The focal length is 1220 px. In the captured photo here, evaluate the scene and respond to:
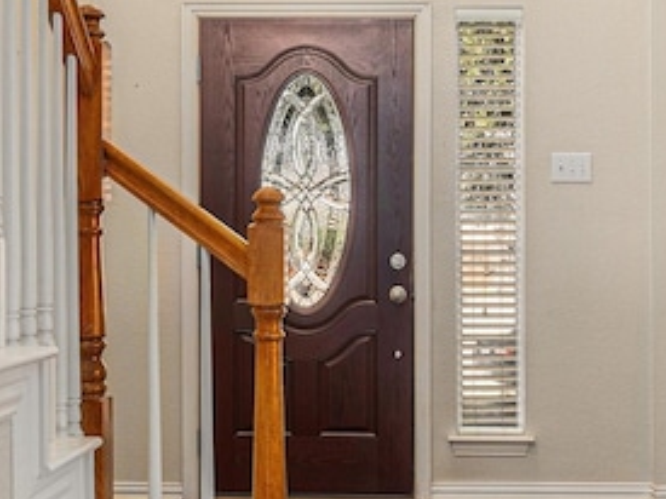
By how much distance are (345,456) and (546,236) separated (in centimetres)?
122

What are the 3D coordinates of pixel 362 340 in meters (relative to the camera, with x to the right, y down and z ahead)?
(0.12, 0.37, 5.03)

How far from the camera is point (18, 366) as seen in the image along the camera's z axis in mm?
1890

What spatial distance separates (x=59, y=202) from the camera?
2211mm

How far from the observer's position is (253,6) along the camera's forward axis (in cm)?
501

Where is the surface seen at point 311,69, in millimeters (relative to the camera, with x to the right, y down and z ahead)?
(-88, -741, 4997)

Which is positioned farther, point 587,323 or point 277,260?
point 587,323

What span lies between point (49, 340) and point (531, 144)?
10.4 ft

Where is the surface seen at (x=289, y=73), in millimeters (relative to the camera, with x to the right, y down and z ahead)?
(-178, -723, 5011)

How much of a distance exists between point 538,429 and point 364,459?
73 cm

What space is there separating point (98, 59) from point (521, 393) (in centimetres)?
303

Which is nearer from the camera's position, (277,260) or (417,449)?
(277,260)

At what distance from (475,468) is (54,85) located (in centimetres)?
326

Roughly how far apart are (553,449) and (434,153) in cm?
131

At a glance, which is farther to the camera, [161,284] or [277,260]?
[161,284]

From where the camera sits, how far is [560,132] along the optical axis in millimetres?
4916

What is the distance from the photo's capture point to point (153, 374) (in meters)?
2.46

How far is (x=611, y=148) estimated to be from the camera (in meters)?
4.89

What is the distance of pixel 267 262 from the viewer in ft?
8.34

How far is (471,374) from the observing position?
5.03 meters

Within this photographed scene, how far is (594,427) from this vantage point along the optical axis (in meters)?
4.98
